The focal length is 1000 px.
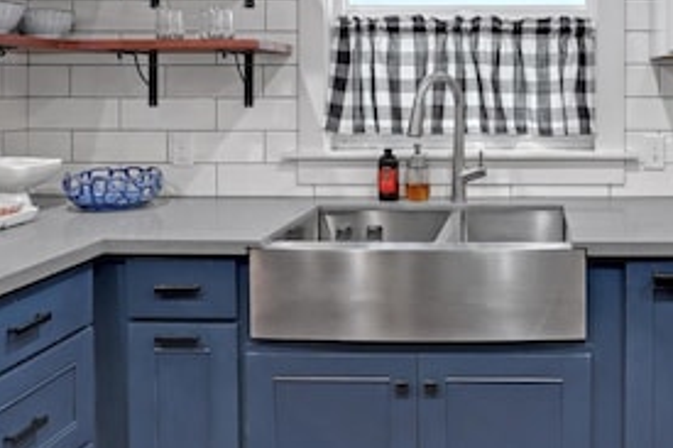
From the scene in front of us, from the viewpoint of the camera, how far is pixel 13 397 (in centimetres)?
225

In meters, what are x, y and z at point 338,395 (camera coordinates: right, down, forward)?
(0.01, 0.41, 2.51)

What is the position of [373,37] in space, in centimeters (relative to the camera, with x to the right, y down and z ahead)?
(12, -59, 320)

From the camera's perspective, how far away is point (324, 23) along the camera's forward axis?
324cm

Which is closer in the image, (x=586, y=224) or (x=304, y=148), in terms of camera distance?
(x=586, y=224)

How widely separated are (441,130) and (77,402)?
4.41 ft

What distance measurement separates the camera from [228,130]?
334 centimetres

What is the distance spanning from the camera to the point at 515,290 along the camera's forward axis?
2.38 metres

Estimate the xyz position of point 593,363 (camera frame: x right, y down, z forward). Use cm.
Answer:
(63, 34, 242)

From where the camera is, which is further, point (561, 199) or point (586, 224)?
point (561, 199)

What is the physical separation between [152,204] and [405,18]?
97 cm

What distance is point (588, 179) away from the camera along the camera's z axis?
3141 millimetres

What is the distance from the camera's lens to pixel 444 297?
2.40 meters

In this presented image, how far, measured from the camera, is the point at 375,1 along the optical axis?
10.6 ft

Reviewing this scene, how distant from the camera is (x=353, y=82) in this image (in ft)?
10.6

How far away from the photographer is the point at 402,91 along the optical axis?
3203 millimetres

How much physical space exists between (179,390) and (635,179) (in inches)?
59.9

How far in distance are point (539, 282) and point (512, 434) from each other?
1.26 ft

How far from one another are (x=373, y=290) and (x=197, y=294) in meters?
0.44

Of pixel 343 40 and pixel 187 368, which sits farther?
pixel 343 40

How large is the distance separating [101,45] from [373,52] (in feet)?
2.65
